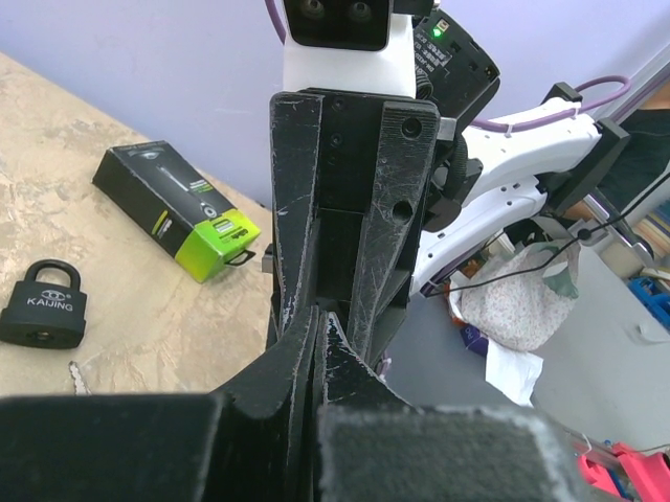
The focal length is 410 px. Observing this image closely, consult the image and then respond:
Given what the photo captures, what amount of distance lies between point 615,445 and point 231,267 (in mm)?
932

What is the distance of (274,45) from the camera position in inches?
23.94

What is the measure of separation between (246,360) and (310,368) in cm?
38.6

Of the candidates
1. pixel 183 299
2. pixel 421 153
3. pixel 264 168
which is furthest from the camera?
pixel 264 168

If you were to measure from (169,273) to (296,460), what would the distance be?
44.5 centimetres

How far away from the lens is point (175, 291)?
45.7cm

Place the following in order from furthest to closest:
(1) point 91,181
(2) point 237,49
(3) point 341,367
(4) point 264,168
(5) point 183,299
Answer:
(4) point 264,168 → (2) point 237,49 → (1) point 91,181 → (5) point 183,299 → (3) point 341,367

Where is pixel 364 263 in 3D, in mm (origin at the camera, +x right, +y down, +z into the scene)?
(9, 3, 155)

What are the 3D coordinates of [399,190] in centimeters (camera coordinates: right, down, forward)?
(2.3, -2.5, 16.0)

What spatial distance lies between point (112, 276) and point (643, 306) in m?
2.824

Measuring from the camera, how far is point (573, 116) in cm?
40.1

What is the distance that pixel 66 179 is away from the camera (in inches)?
18.35

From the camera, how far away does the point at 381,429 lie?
1.27 inches

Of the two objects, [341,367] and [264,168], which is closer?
[341,367]

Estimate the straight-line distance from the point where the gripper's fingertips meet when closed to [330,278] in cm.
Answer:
5.4

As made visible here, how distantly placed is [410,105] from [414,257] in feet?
0.224

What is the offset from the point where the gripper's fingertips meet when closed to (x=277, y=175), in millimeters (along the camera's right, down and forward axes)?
(-18, -57, 18)

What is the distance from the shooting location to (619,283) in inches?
99.43

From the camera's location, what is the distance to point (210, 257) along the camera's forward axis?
471 mm

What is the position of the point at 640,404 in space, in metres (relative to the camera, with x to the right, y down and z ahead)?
(1.617, 0.813, 2.186)

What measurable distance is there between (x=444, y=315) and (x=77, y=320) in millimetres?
682

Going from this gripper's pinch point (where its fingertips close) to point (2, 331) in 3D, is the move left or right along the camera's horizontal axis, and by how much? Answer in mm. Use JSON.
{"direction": "left", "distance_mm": 247}

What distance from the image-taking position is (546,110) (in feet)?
1.307

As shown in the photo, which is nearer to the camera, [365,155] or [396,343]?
[365,155]

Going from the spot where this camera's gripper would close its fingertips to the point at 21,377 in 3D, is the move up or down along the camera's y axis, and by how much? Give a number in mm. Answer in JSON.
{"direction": "down", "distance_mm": 69}

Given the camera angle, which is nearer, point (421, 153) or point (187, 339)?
point (421, 153)

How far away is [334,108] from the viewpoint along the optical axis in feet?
0.553
